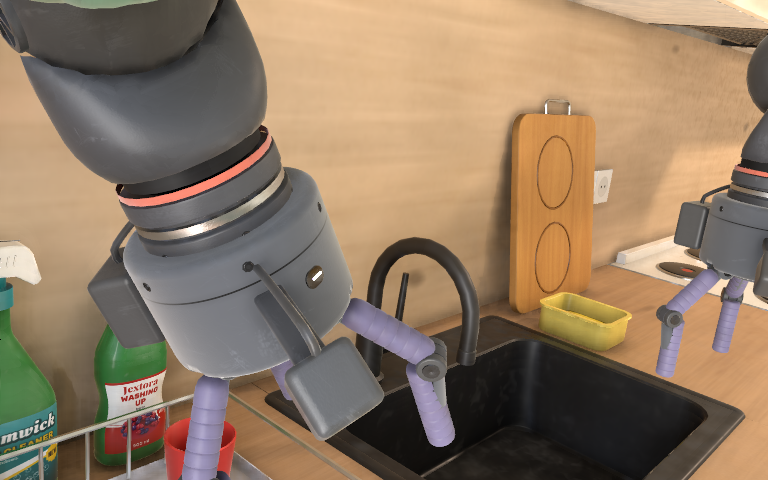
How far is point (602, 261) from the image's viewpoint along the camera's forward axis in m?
1.81

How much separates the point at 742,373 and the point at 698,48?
109.9cm

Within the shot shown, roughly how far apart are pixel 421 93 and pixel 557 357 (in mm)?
530

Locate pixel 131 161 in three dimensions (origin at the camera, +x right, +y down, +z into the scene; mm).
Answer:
(-84, -26, 226)

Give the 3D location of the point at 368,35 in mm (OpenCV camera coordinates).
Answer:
(-22, -294, 976)

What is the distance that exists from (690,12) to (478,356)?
0.79m

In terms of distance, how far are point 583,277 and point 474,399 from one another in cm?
52.4

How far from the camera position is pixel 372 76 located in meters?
1.00

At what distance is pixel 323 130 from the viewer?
95.8 centimetres

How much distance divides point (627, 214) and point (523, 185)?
662mm

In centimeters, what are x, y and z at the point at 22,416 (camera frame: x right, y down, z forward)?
(-34.6, 16.9, 65.1)

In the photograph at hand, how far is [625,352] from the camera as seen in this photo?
1.24m

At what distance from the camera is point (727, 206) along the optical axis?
0.51m

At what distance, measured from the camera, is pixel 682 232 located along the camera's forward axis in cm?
55.8

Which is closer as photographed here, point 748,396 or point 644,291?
point 748,396

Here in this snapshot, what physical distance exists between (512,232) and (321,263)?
3.617ft

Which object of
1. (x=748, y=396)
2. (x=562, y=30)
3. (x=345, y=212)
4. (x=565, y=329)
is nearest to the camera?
(x=345, y=212)

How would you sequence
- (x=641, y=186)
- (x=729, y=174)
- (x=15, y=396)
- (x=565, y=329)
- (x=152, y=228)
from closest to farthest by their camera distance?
1. (x=152, y=228)
2. (x=15, y=396)
3. (x=565, y=329)
4. (x=641, y=186)
5. (x=729, y=174)

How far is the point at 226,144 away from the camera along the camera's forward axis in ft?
0.78

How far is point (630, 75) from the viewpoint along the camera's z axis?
1650 millimetres

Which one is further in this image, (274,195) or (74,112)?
(274,195)

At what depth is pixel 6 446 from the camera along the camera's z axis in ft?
2.12

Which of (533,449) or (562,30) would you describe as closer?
(533,449)
